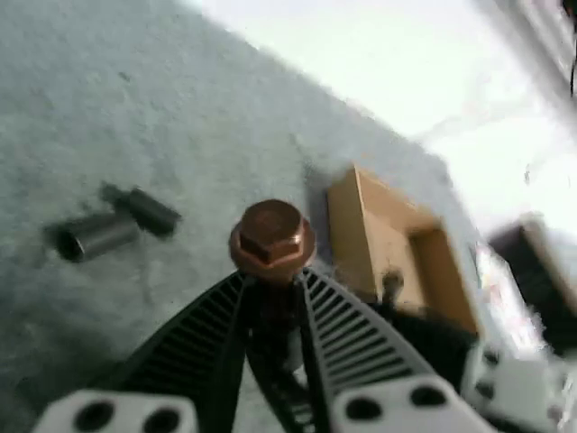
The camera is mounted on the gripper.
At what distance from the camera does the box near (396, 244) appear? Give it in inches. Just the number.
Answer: 16.3
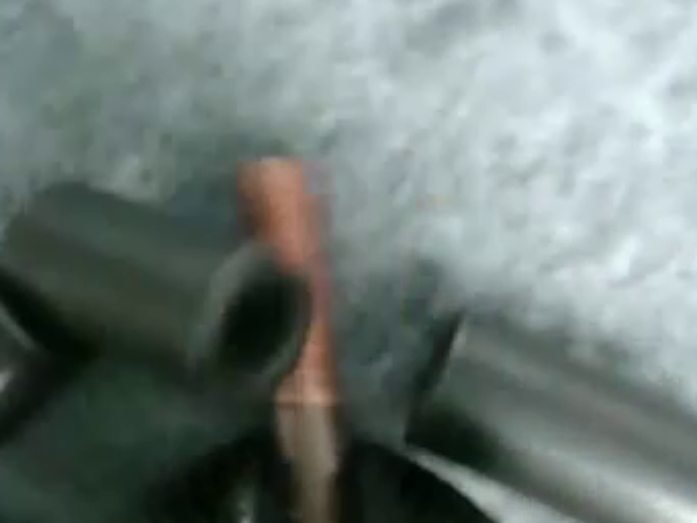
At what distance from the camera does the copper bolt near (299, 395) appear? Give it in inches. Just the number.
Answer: 4.5
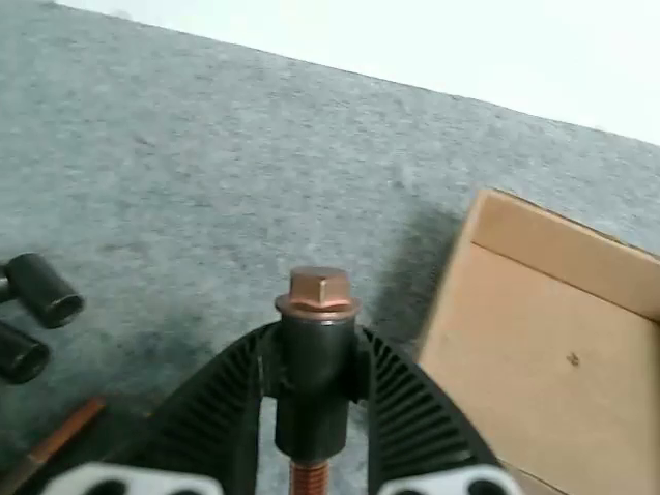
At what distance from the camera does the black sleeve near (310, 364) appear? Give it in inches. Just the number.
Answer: 4.5
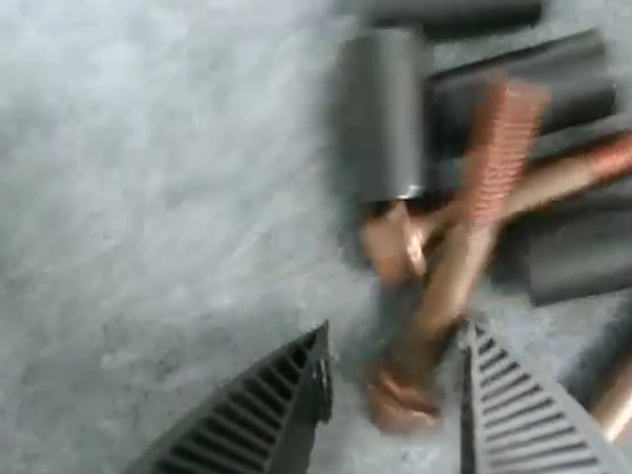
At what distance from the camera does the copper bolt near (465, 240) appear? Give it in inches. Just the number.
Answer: 4.7
